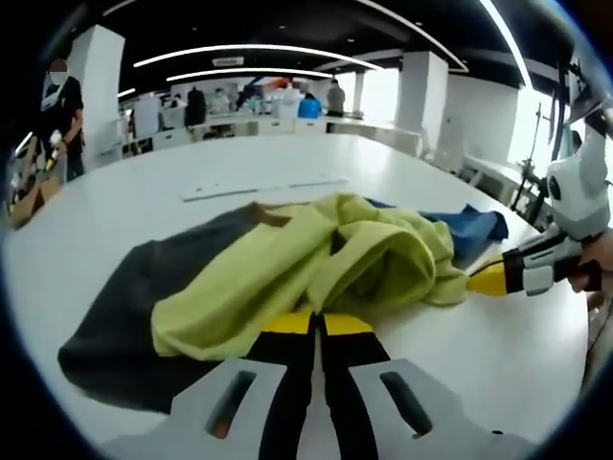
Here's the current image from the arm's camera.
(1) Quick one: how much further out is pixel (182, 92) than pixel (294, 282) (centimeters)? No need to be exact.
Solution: Looks like 397 centimeters.
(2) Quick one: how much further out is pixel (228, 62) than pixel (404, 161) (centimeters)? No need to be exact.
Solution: Looks like 343 centimeters.
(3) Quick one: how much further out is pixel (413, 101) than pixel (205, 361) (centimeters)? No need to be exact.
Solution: Looks like 317 centimeters.
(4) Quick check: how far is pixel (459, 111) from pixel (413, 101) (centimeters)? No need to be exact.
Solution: It's about 123 centimeters.
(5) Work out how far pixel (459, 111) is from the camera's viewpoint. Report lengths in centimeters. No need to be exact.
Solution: Estimated at 318 centimeters.
